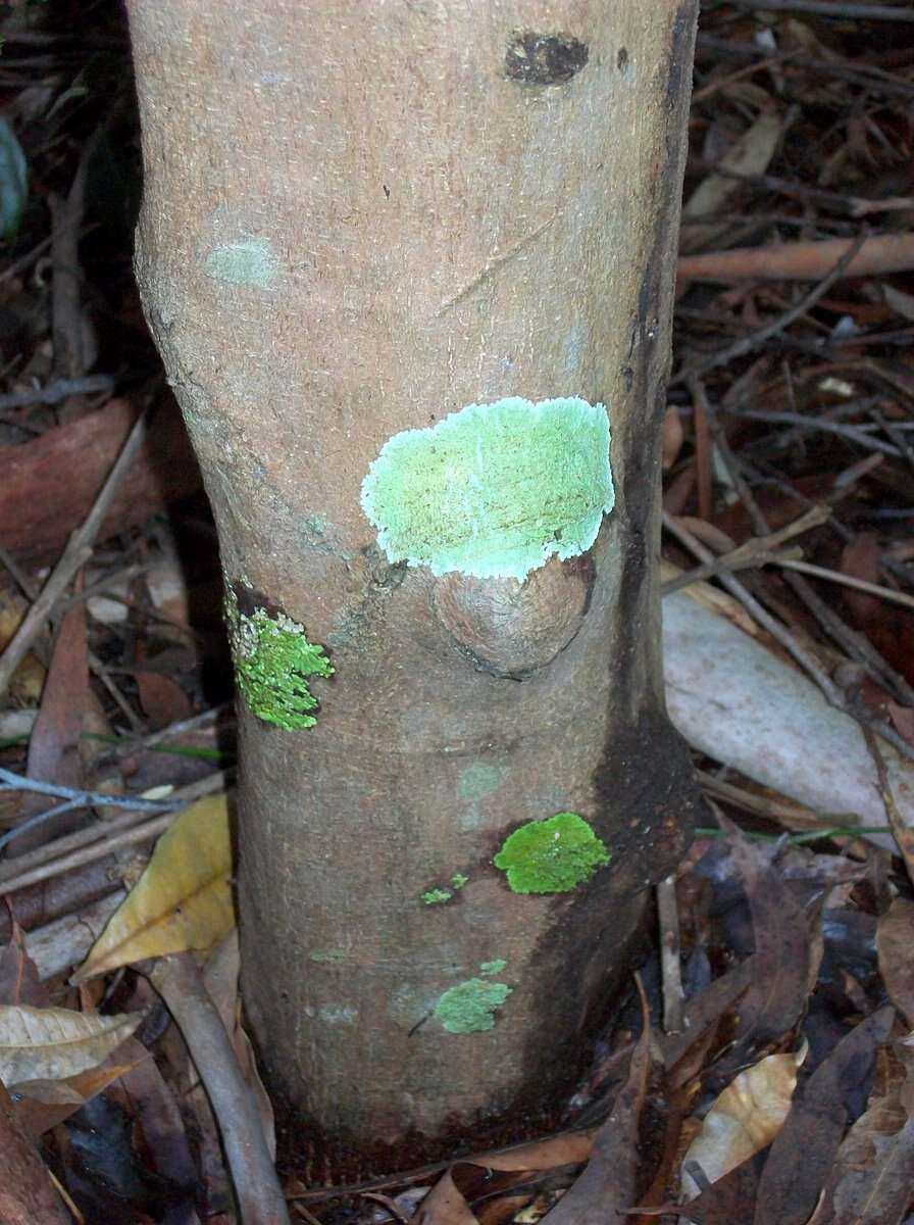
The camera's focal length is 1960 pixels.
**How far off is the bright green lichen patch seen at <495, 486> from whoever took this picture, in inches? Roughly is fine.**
around 20 inches

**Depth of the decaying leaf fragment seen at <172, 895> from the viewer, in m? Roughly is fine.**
around 0.70 metres

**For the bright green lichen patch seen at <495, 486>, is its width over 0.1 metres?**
no

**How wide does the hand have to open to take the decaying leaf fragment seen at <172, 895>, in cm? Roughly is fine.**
around 4 centimetres

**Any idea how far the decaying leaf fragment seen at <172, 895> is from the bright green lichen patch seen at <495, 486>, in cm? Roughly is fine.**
around 26 centimetres

